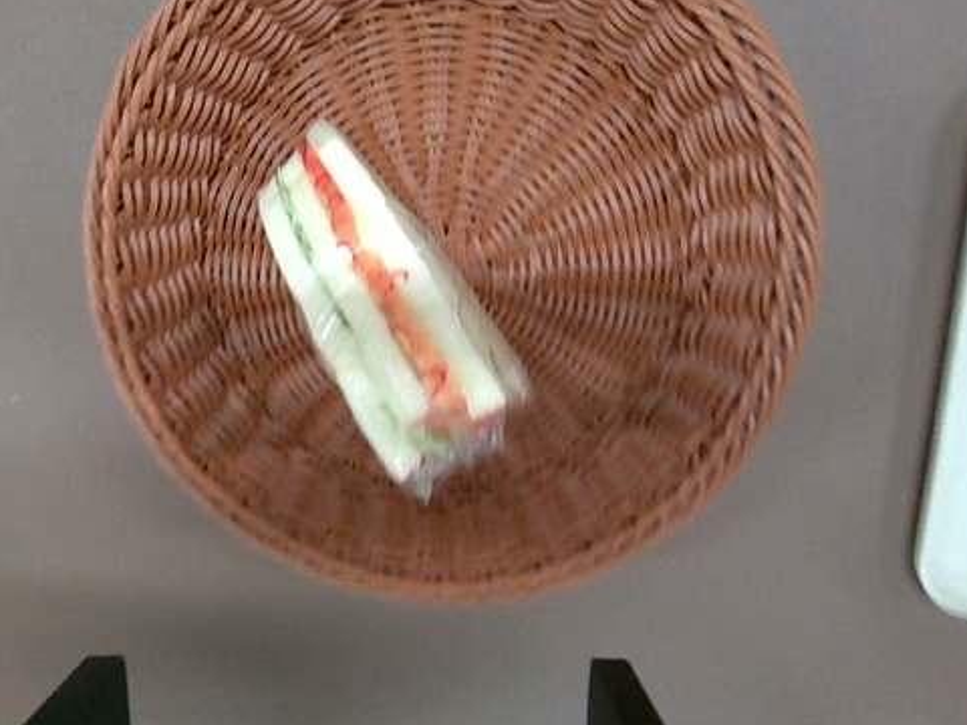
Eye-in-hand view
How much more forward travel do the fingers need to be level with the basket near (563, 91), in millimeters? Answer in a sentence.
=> To be level with the basket near (563, 91), the gripper must still advance 187 mm.
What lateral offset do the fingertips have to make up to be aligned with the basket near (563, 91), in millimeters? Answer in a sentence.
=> The TCP must translate sideways to align with the basket near (563, 91), by 71 mm right.
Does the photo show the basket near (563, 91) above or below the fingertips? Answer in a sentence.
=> In the photo, the basket near (563, 91) is above the fingertips.
